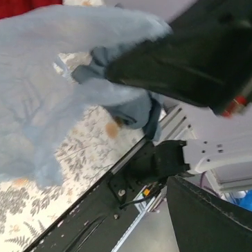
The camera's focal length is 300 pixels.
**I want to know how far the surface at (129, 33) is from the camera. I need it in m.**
0.198 metres.

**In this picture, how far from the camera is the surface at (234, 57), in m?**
0.206 metres.

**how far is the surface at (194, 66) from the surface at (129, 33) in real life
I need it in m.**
0.049 metres.

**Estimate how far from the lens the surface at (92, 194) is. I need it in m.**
0.595 metres.

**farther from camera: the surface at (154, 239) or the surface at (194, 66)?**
The surface at (154, 239).

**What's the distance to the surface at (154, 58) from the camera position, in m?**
0.202 metres.

